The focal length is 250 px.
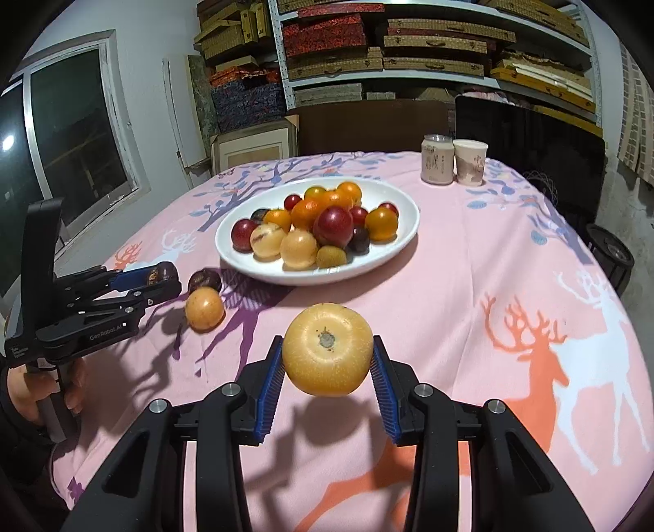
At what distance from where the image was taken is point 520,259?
22.3 centimetres

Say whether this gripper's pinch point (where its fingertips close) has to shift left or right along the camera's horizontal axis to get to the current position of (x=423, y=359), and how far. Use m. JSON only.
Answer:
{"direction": "right", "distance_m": 0.066}

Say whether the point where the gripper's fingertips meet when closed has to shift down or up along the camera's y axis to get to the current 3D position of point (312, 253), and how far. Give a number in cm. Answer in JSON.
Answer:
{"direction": "up", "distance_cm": 6.2}

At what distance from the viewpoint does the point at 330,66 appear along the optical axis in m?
0.983

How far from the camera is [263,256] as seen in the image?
10.82 inches

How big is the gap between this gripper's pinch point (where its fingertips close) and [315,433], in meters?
0.064

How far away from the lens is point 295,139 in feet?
4.130

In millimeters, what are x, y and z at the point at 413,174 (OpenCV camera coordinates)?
(175, -215, 470)

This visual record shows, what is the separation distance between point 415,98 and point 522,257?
4.250 feet

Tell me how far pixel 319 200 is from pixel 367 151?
112.3 cm

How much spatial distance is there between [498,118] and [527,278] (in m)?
1.146

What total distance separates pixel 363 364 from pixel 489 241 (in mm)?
257

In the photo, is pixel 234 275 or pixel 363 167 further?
pixel 363 167

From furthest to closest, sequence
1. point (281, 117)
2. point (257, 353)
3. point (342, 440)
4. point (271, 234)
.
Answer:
point (281, 117), point (271, 234), point (257, 353), point (342, 440)

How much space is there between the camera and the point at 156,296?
0.570 feet

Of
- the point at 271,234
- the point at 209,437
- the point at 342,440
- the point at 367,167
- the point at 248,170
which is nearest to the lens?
the point at 209,437

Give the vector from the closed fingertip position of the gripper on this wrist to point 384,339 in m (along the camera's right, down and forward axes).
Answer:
(0.042, 0.011, 0.060)

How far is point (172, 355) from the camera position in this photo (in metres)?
0.203

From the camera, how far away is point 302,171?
0.563 meters

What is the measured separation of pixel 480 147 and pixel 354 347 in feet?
1.514

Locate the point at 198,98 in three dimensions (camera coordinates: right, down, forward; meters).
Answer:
(-0.886, -1.228, 1.213)

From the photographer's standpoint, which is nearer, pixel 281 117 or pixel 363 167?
pixel 363 167

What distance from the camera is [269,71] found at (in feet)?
4.602

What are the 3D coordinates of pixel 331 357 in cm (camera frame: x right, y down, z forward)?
(0.1, 3.3, 10.1)

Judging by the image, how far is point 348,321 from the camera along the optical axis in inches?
4.30

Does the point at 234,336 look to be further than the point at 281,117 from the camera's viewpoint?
No
